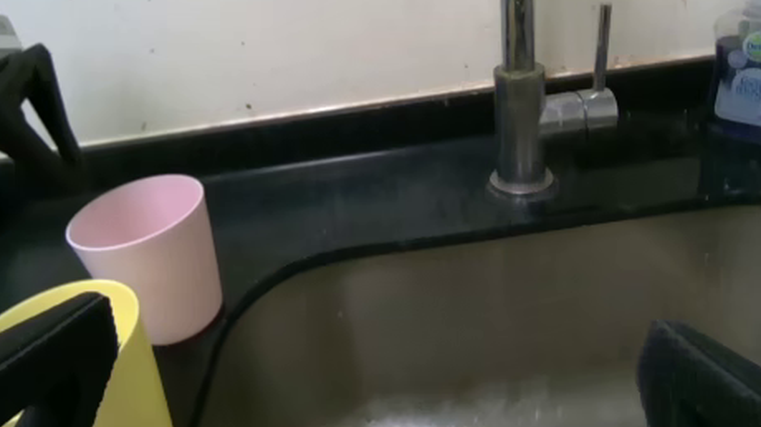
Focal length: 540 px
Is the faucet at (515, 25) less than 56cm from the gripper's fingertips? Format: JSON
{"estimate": true}
